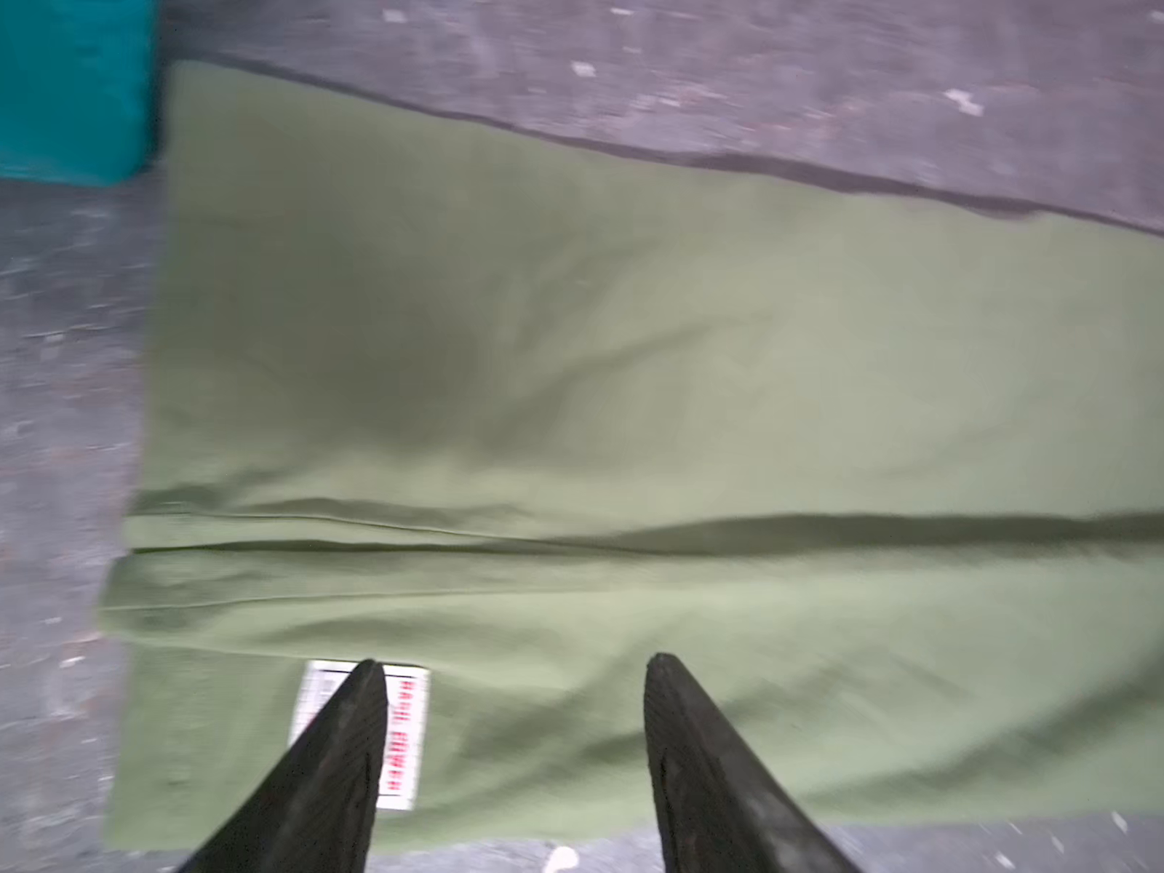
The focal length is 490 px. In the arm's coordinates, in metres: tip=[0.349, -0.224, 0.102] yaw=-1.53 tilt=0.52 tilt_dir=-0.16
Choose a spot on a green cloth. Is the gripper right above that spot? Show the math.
Green cloth: pixel (567, 410)
Where the gripper would land: (483, 576)
Error right in the picture: about 0.032 m
Error up in the picture: about 0.059 m
Picture right, in the arm's axes = (cos(yaw), sin(yaw)) = (cos(-1.53), sin(-1.53)) = (0.041, -0.999)
Picture up, in the arm's axes = (-sin(yaw), cos(yaw)) = (0.999, 0.041)
Move = error right * picture right + error up * picture up = 0.032 * (0.041, -0.999) + 0.059 * (0.999, 0.041) = (0.060, -0.030) m
New position = tip + move = (0.349, -0.224) + (0.060, -0.030) = (0.409, -0.254) m
Distance to move = sqrt(0.060^2 + (-0.030)^2) = 0.067 m
Lined up (within 0.02 m)? 0.067 >= 0.02, so no
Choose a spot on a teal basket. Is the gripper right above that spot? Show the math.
Teal basket: pixel (48, 86)
Where the gripper would land: (483, 576)
Error right in the picture: about -0.113 m
Error up in the picture: about 0.132 m
Picture right, in the arm's axes = (cos(yaw), sin(yaw)) = (cos(-1.53), sin(-1.53)) = (0.041, -0.999)
Picture up, in the arm's axes = (-sin(yaw), cos(yaw)) = (0.999, 0.041)
Move = error right * picture right + error up * picture up = -0.113 * (0.041, -0.999) + 0.132 * (0.999, 0.041) = (0.127, 0.118) m
New position = tip + move = (0.349, -0.224) + (0.127, 0.118) = (0.476, -0.106) m
Distance to move = sqrt(0.127^2 + 0.118^2) = 0.173 m
Lined up (within 0.02 m)? 0.173 >= 0.02, so no
